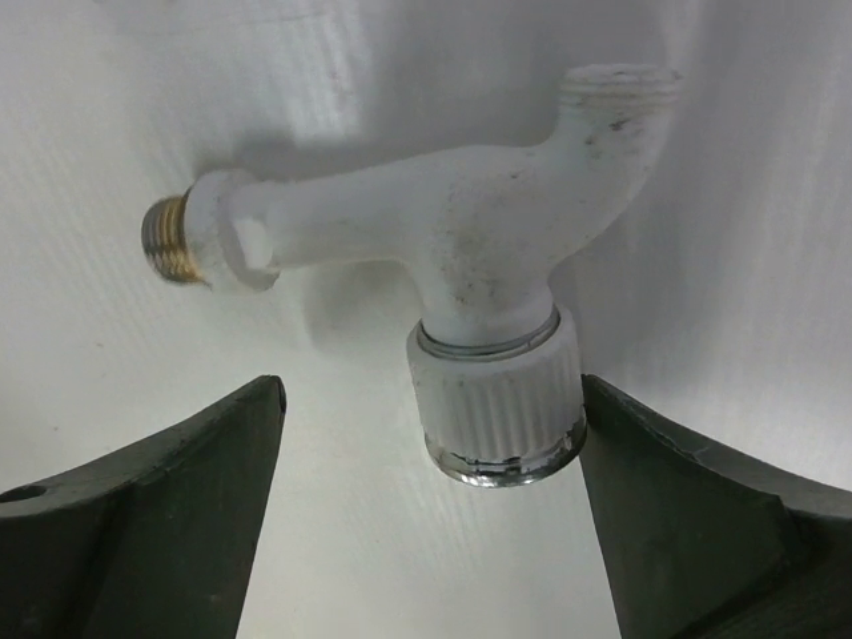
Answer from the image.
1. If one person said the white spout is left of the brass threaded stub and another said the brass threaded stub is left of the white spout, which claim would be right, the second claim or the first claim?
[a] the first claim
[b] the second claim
[b]
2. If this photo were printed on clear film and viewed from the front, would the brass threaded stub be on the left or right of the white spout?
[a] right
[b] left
[b]
